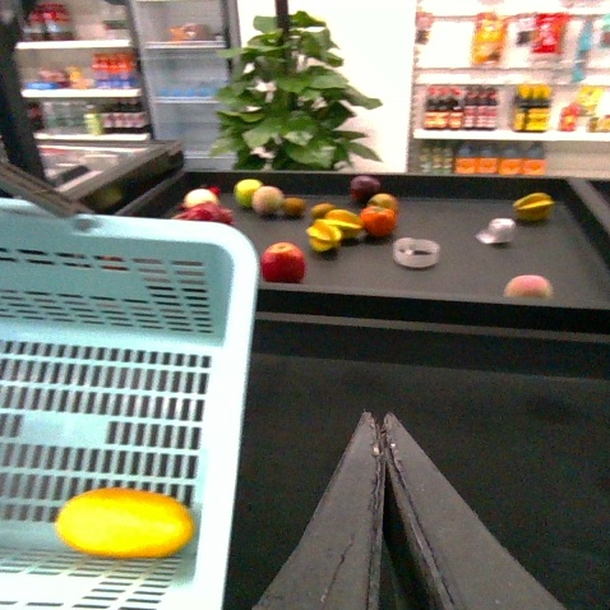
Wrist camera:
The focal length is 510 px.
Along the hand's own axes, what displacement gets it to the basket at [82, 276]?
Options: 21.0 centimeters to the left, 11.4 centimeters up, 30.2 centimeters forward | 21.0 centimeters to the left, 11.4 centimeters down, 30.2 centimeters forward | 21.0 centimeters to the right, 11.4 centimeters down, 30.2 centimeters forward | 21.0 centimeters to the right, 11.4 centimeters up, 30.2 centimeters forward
21.0 centimeters to the left, 11.4 centimeters down, 30.2 centimeters forward
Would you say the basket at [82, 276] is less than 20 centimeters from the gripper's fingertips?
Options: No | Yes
No
